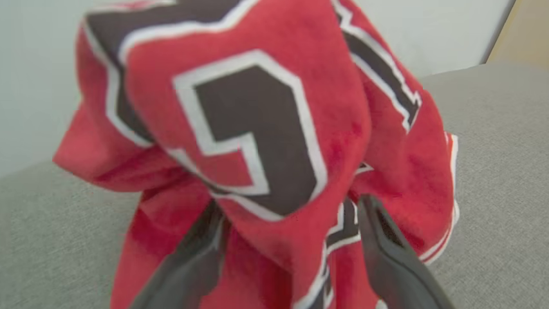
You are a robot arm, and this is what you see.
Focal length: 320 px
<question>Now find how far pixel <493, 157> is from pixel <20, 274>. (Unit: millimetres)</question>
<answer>Roughly 363mm in a straight line.</answer>
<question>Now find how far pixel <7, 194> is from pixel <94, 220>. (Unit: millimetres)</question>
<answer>Roughly 89mm in a straight line.</answer>
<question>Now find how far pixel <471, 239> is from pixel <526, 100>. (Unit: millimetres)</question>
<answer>Roughly 323mm in a straight line.</answer>
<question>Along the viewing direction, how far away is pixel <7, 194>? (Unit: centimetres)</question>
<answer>The depth is 24.0cm.</answer>
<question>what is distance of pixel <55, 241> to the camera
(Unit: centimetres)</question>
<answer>Looks like 19.6cm.</answer>
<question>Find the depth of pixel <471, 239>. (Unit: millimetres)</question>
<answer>Depth: 190mm.</answer>
